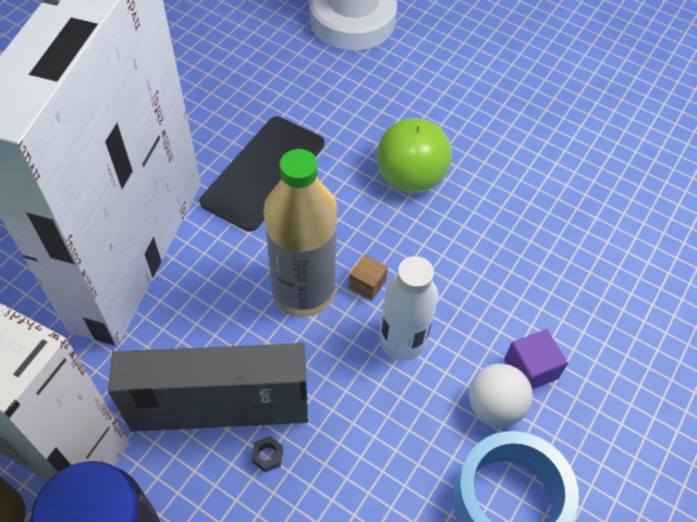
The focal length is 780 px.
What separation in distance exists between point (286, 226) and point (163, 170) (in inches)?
6.63

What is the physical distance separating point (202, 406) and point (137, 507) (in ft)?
0.36

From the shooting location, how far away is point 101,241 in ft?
2.17

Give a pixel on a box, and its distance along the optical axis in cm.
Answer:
(210, 386), 63.6 cm

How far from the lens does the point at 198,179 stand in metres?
0.85

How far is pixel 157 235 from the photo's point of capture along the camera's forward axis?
778mm

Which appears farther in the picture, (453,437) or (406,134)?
(406,134)

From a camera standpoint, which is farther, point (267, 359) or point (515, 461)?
point (515, 461)

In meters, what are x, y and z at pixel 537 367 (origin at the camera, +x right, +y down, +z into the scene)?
(0.173, 0.097, 0.714)

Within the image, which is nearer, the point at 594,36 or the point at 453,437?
the point at 453,437

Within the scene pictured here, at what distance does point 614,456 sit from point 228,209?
457 mm

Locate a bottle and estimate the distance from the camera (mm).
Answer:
(408,310), 678 mm

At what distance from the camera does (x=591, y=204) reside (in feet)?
2.84

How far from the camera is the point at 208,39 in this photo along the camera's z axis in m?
0.99

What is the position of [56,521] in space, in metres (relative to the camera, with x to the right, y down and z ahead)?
(-0.213, 0.190, 0.567)

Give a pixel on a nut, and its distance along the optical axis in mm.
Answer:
[263,446], 697 mm

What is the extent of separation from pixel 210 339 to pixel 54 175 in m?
0.26

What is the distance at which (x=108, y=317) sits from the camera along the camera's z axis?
2.341 feet

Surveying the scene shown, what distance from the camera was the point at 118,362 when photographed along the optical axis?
64.4 cm

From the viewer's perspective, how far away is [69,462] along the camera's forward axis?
60.9 cm

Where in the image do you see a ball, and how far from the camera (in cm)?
[500,395], 68.1 cm
